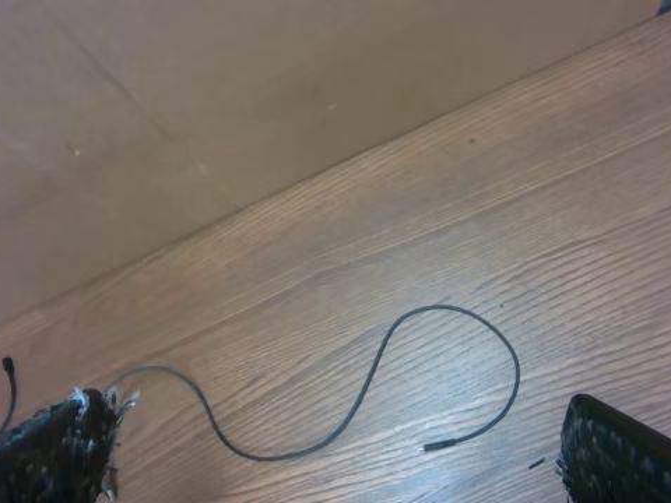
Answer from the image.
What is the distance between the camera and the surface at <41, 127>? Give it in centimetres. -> 49.3 centimetres.
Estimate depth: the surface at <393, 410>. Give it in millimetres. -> 529 millimetres.
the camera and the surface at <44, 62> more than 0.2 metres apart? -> Yep.
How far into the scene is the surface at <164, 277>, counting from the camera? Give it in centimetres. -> 70.5 centimetres.
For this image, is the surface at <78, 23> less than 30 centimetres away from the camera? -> Nope.
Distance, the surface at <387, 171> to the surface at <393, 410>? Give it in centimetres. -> 32.8 centimetres.
